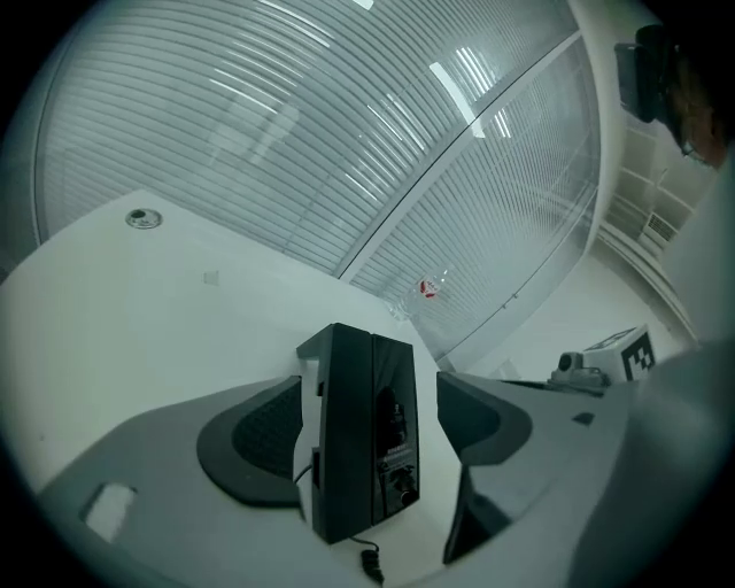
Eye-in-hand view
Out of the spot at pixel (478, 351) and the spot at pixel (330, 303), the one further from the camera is the spot at pixel (478, 351).
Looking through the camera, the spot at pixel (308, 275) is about 0.378 m away.
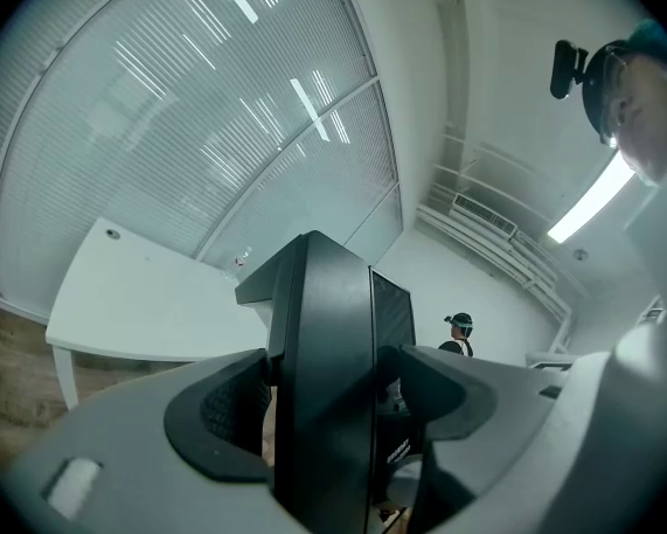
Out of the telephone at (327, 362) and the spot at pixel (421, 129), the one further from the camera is the spot at pixel (421, 129).
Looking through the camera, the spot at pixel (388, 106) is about 1.077 m away.
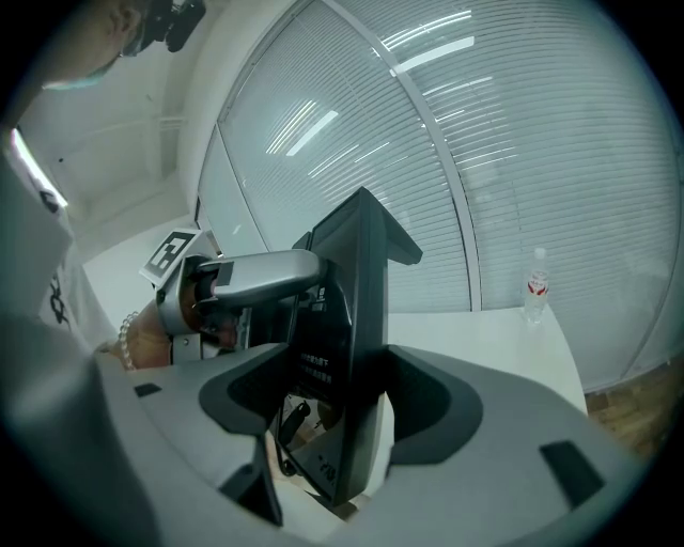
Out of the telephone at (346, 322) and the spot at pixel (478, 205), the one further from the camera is the spot at pixel (478, 205).
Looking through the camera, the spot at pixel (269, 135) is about 0.638 m away.
